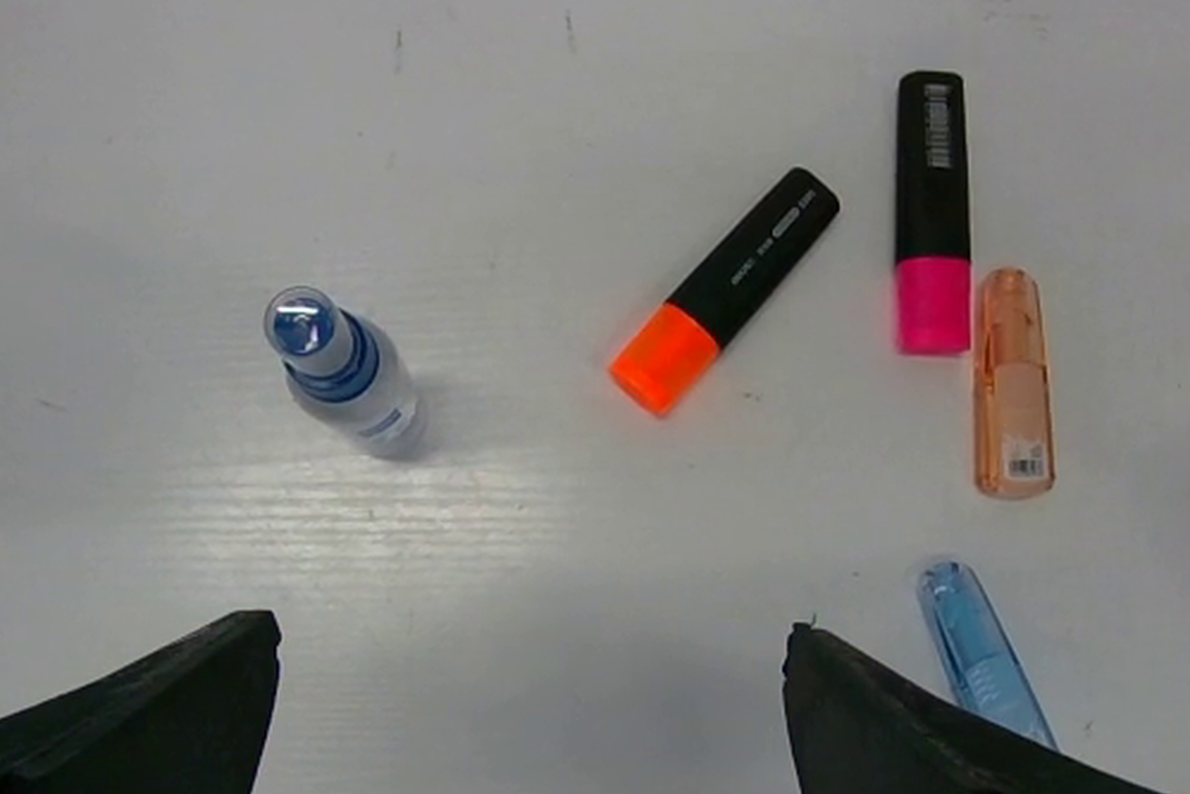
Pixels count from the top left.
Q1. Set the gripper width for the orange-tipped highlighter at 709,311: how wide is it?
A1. Approximately 0.025 m.

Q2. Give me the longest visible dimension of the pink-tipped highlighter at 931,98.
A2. Estimated 0.105 m.

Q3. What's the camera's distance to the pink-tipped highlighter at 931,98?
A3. Estimated at 0.341 m.

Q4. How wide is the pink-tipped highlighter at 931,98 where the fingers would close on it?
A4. I'd put it at 0.025 m.

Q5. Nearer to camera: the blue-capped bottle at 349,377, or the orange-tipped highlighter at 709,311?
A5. Going with the blue-capped bottle.

